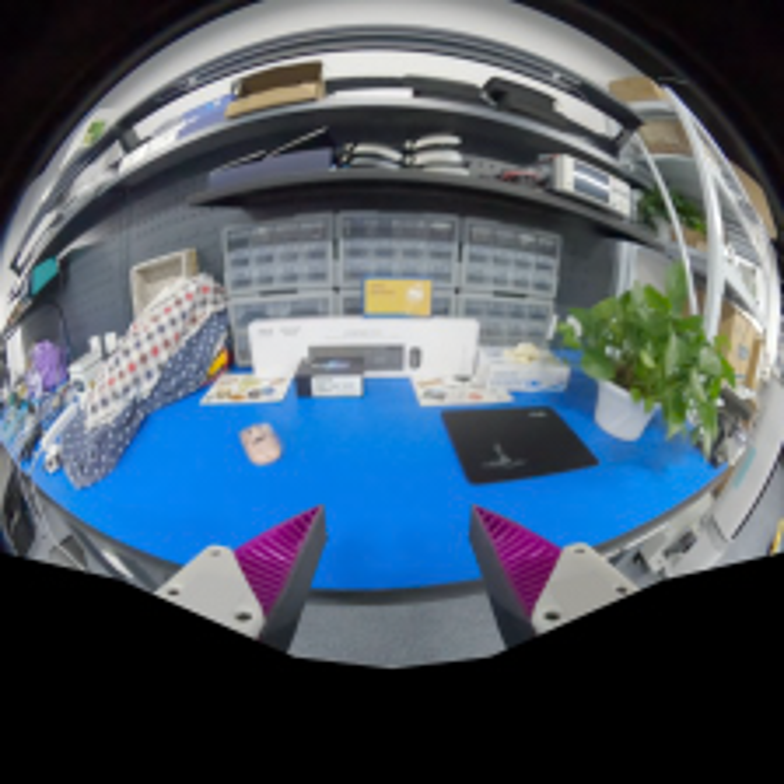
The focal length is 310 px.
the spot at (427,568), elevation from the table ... 0.0 inches
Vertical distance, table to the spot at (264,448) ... 0.6 inches
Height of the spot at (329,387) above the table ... 1.0 inches
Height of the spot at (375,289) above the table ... 8.3 inches
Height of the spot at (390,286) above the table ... 8.5 inches
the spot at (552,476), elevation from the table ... 0.0 inches
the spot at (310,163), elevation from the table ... 19.5 inches
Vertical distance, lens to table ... 12.3 inches
